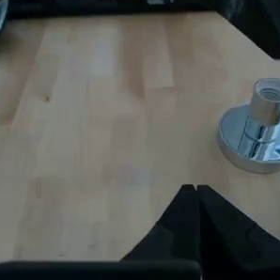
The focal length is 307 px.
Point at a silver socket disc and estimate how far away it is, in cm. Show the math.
Location: (261, 139)
Opposite edges: (252, 93), (268, 172)
Apparent size = sqrt((268 - 252)**2 + (172 - 93)**2) = 81 px
Real size ~ 8.8 cm
Distance = focal length * real size / apparent size = 307 * 8.8 / 81 = 33.4 cm
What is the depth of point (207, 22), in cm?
55.7
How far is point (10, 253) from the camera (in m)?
0.279
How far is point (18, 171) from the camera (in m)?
0.340
